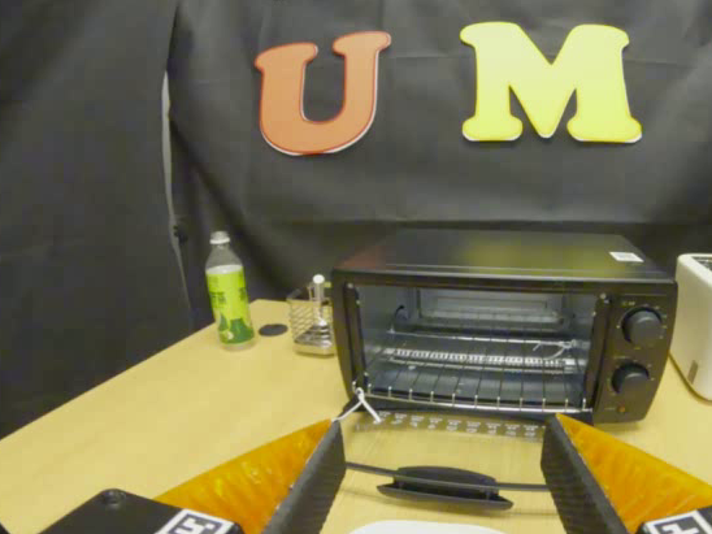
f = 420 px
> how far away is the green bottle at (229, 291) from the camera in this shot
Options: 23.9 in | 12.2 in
23.9 in
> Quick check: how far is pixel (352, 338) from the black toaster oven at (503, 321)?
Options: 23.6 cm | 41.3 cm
23.6 cm
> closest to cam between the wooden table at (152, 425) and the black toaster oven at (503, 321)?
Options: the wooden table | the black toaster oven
the wooden table
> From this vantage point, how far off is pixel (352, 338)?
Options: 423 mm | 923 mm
423 mm
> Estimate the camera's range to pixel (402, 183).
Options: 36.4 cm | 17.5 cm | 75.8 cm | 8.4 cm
75.8 cm
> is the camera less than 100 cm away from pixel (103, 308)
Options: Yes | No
Yes
